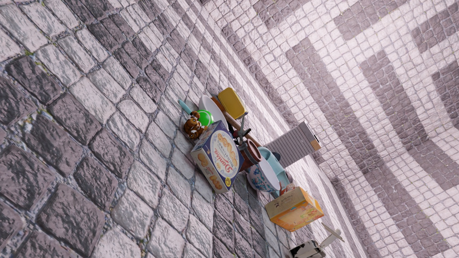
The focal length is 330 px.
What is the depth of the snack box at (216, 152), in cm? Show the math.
Edge pixels: (202, 133), (233, 183)
Physical size parallel to the image plane ≈ 15.7 cm
Size in pixels = √((233 - 202)² + (183 - 133)²) = 59 px
Depth = focal length × physical size / size in pixels = 330 × 15.7 / 59 = 87.8 cm
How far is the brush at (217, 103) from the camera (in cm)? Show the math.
Edge pixels: (212, 96), (225, 111)
Physical size parallel to the image plane ≈ 8.2 cm
Size in pixels = √((225 - 212)² + (111 - 96)²) = 20 px
Depth = focal length × physical size / size in pixels = 330 × 8.2 / 20 = 135.3 cm
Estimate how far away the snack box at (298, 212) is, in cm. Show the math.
Edge pixels: (271, 221), (314, 199)
Physical size parallel to the image plane ≈ 17.7 cm
Size in pixels = √((314 - 271)² + (221 - 199)²) = 48 px
Depth = focal length × physical size / size in pixels = 330 × 17.7 / 48 = 121.7 cm
